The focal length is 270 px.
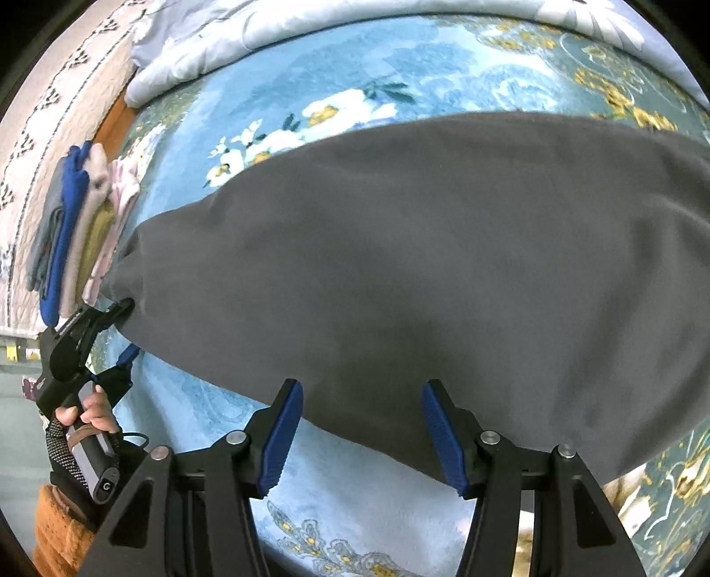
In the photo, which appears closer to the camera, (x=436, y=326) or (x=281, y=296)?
(x=436, y=326)

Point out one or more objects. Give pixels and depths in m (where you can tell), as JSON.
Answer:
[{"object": "blue floral blanket", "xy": [345, 66]}, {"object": "dark grey fleece garment", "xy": [421, 266], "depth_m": 0.151}]

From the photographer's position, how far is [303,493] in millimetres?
169

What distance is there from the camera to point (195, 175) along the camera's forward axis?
0.269 metres

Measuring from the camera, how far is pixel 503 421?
120 mm

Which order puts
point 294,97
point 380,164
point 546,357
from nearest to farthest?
point 546,357
point 380,164
point 294,97

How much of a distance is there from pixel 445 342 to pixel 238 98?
38.7 cm

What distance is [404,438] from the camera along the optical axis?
139 millimetres

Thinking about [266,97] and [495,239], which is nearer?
[495,239]

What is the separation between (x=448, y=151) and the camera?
153 mm

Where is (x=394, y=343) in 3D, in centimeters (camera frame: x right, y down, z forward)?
(2.0, 1.9, 15.5)

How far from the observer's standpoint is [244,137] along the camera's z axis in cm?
24.1

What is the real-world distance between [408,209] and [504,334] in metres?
0.094

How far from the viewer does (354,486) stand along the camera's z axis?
153mm

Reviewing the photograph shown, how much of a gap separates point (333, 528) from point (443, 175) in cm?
26.1

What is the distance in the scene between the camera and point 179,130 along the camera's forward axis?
1.026 feet

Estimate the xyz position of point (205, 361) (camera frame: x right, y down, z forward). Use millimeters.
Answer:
(-129, 44, 200)

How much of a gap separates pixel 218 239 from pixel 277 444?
0.200 m
